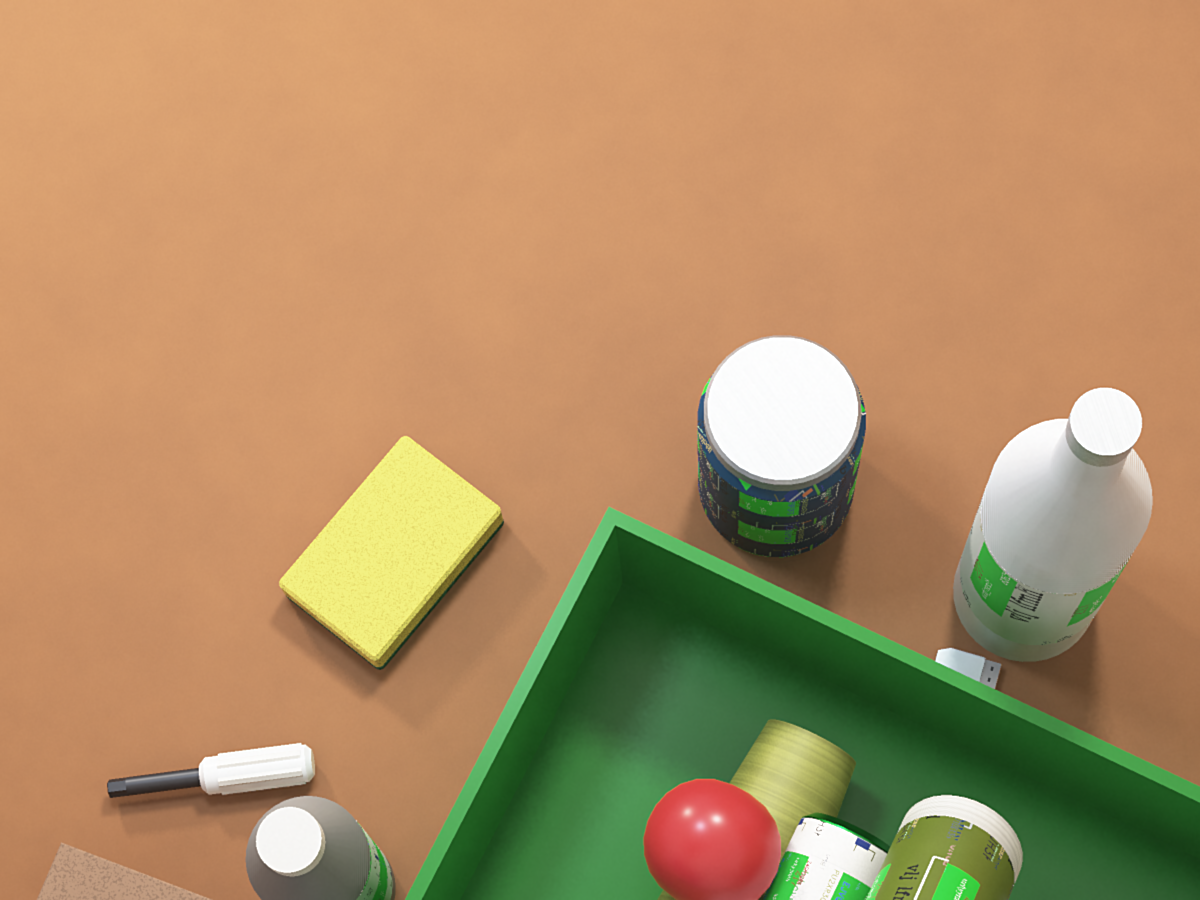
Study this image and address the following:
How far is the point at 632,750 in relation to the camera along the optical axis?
4.516ft

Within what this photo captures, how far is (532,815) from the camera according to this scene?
136.9cm

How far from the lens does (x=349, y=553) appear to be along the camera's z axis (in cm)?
139.0

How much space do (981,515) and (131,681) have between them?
0.468 metres

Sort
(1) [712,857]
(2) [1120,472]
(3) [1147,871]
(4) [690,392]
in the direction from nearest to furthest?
(2) [1120,472] → (1) [712,857] → (3) [1147,871] → (4) [690,392]

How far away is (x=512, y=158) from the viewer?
148.2 cm

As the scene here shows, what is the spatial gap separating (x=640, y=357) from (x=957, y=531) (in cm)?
19.8

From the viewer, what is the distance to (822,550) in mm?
1407

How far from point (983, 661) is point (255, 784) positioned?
0.388 metres

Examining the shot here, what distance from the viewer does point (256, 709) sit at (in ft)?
4.574

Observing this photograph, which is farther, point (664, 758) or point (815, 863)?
point (664, 758)

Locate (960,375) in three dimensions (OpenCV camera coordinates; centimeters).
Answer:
(19.8, -4.1, 143.3)

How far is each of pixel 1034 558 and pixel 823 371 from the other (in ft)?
0.506

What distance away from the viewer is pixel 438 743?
1.385m

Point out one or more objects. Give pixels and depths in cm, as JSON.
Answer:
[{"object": "screwdriver", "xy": [228, 773], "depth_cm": 136.4}, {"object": "plug", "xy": [970, 665], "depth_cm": 137.7}]

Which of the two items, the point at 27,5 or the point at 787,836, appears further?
the point at 27,5

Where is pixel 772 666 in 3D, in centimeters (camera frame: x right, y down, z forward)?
(9.2, 11.5, 138.7)

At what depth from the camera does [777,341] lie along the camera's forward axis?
1.300 metres
